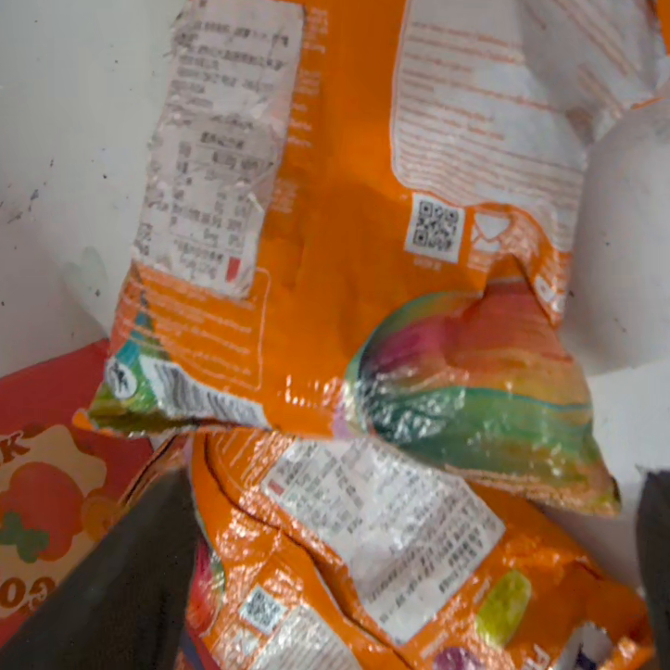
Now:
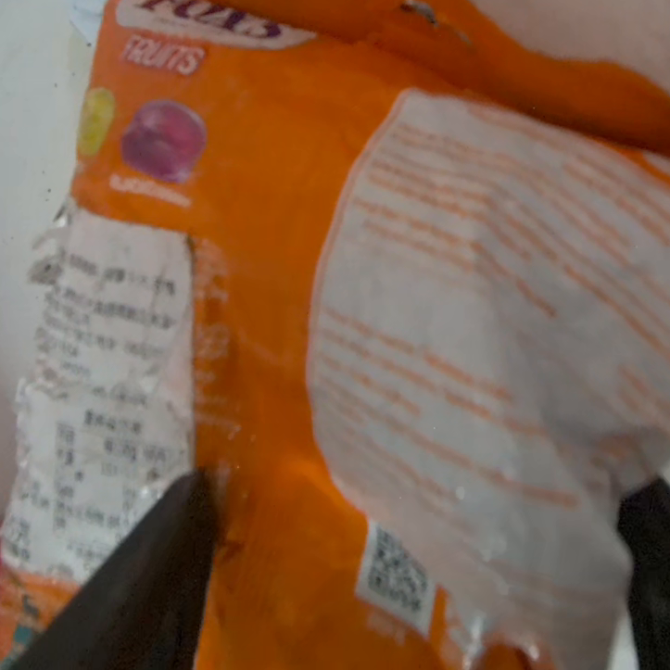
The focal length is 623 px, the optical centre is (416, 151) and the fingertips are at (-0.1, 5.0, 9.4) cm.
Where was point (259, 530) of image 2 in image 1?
[324, 224]
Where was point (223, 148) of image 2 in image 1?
out of view
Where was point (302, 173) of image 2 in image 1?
out of view
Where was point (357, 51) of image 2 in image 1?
out of view
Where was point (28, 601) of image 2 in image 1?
[142, 295]
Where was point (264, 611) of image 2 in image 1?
[332, 271]
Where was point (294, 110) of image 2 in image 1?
out of view
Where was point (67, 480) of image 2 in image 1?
[181, 185]
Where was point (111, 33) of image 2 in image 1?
out of view
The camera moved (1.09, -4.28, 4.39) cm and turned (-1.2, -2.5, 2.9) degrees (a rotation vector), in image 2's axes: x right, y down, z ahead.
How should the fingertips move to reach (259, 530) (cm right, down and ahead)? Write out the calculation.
In image 1: (324, 224)
Lens distortion: small
Without the rotation = (324, 224) rotated by (1.2, 2.5, -2.9) degrees = (355, 214)
Shift in y = 214 - 530 = -316 px
Pixels from centre = 214 - 151 = 63 px
Depth = (focal length * move down - pixels from centre * move ahead) / shift = (623 * (-4.28) - 63 * 4.39) / (-316) = (-2666.44 - 276.57) / (-316) = -2943.01 / (-316) = 9.3 cm
Right of the camera ≈ -2.4 cm
Down from the camera ≈ 5.3 cm
Offset = (right, down, depth) - fingertips = (-2.4, 5.3, 9.3) - (-0.1, 5.0, 9.4) = (-2.3, 0.3, -0.1) cm
If I closed now, would that point be between the fingertips? maybe
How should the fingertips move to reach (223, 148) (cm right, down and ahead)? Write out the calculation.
In image 1: out of view, so can't triangulate
Depth by eye ≈ 8.5 cm
Right of the camera = (x - centre x) * depth / focal length = (223 - 416) * 8.5 / 623 = -2.6 cm
Down from the camera = (y - centre y) * depth / focal length = (148 - 151) * 8.5 / 623 = 0.0 cm
Offset = (right, down, depth) - fingertips = (-2.6, 0.0, 8.5) - (-0.1, 5.0, 9.4) = (-2.5, -5.0, -0.9) cm
If I closed now, would that point be between the fingertips? no
